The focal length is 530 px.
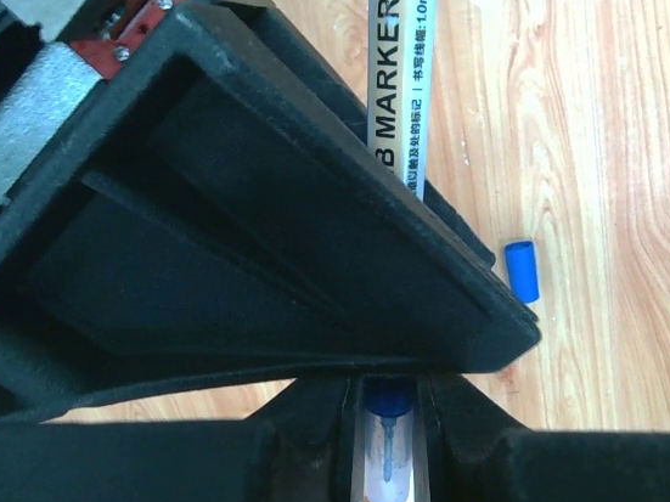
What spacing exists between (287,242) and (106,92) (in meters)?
0.03

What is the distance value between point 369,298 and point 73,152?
0.05 m

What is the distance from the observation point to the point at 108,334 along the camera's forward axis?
0.313 ft

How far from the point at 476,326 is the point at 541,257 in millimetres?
203

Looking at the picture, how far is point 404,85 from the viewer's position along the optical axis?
0.297 feet

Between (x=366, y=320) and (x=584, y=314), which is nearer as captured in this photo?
(x=366, y=320)

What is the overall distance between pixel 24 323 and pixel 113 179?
0.03 meters

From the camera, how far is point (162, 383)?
0.09 m

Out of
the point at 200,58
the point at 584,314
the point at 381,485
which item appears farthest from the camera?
the point at 584,314

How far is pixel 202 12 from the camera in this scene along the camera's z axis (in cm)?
6.9

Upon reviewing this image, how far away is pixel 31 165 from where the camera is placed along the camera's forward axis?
78 millimetres

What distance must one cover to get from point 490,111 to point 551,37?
0.143 ft

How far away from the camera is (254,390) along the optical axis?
36.0cm

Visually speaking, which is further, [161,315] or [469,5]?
[469,5]

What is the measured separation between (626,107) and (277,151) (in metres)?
0.23

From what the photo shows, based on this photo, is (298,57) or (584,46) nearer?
(298,57)

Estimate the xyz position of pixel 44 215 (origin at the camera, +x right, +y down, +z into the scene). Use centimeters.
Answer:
(-4.0, -0.5, 7.7)

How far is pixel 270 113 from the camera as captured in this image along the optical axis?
0.231 feet

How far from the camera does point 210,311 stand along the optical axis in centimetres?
9.3

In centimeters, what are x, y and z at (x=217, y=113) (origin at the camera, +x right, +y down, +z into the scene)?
(-1.7, -2.0, 7.9)

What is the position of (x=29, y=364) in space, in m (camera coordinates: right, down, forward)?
(-0.047, 0.018, 0.087)

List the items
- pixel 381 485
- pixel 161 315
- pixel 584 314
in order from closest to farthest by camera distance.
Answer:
pixel 161 315 → pixel 381 485 → pixel 584 314

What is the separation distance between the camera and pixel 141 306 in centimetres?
9.2
